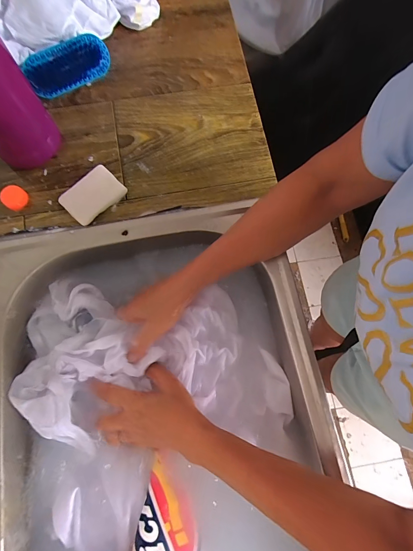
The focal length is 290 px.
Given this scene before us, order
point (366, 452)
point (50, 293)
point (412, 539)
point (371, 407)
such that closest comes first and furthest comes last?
1. point (412, 539)
2. point (50, 293)
3. point (371, 407)
4. point (366, 452)

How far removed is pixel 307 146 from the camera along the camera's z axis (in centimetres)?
74.8

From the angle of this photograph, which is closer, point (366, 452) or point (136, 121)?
point (136, 121)

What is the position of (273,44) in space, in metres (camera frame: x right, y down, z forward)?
(0.207, -0.718, 0.893)

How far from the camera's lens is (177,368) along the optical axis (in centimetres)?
38.2

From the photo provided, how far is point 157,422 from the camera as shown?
33.1cm

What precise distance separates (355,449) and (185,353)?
105.5 cm

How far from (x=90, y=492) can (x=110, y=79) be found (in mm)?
584

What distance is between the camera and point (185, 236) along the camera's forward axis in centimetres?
40.9

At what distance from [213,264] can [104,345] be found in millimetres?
173

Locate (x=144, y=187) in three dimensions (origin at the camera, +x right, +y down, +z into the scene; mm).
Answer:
(-88, -125, 410)

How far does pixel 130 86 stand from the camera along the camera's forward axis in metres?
0.46

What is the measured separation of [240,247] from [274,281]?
0.237ft

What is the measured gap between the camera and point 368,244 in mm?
268

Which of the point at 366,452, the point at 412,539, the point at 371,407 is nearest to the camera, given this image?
the point at 412,539

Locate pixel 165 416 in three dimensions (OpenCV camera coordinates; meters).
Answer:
(-0.046, 0.160, 0.328)

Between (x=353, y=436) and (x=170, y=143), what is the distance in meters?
1.21

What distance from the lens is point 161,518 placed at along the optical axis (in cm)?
33.8

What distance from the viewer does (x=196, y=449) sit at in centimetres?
31.8

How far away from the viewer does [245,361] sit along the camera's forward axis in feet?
1.30

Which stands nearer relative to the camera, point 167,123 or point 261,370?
point 261,370

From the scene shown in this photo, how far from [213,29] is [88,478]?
698 millimetres

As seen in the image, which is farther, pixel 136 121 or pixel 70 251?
pixel 136 121
